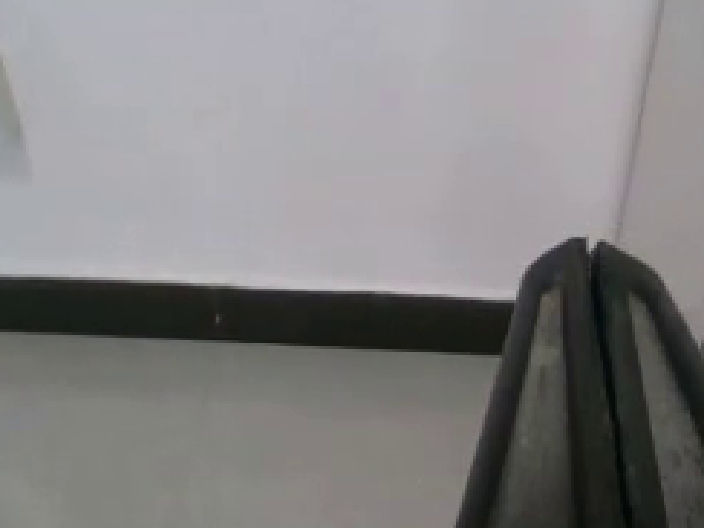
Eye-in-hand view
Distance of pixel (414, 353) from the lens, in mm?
approximately 810mm

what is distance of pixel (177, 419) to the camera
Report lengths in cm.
approximately 76.7cm

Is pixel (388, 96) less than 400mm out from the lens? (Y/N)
N

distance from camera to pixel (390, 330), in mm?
approximately 798mm

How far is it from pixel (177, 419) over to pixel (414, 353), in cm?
approximately 19.8cm

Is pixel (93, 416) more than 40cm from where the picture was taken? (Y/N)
Y

